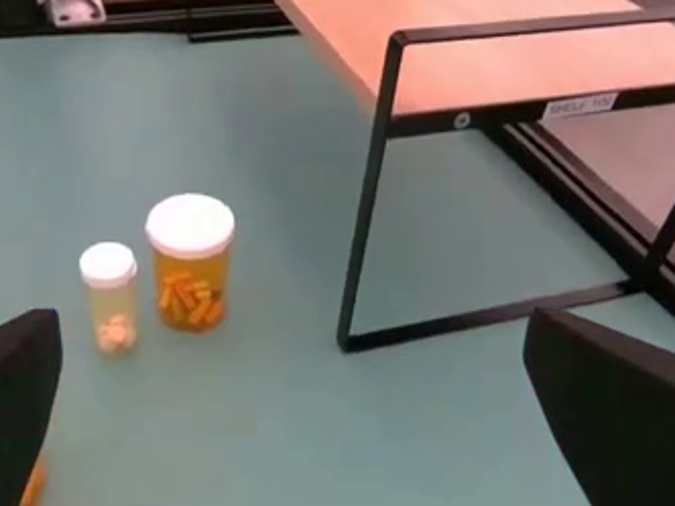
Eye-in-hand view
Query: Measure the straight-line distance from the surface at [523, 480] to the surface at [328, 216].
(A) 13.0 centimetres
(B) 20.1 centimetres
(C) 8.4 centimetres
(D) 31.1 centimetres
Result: B
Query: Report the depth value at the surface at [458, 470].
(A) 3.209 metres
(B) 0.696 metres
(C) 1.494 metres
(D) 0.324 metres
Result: D
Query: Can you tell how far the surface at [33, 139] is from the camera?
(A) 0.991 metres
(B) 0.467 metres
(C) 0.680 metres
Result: B
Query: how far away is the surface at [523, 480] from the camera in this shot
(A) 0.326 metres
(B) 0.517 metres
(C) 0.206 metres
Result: A
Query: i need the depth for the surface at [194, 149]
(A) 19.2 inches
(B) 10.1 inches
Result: A
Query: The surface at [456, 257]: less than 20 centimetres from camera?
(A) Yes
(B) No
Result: B
